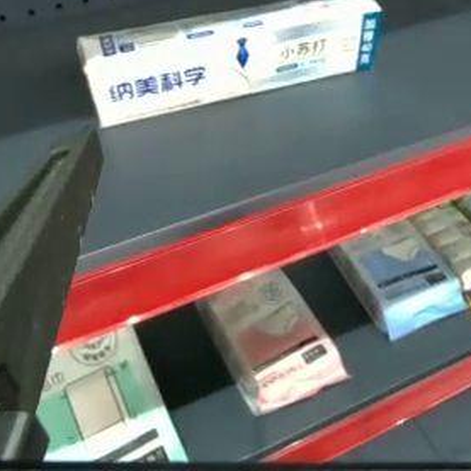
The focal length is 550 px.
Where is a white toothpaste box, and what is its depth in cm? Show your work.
Position in the image: (232, 50)
Edge pixels: (89, 83), (377, 31)
Span in the image = √((377 - 89)² + (83 - 31)²) = 293 px
True span ≈ 22.2 cm
Distance = focal length · true span / span in the image = 550 · 22.2 / 293 = 41.7 cm
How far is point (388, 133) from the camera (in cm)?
39.8
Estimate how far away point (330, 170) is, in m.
0.37
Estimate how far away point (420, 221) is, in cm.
86.6
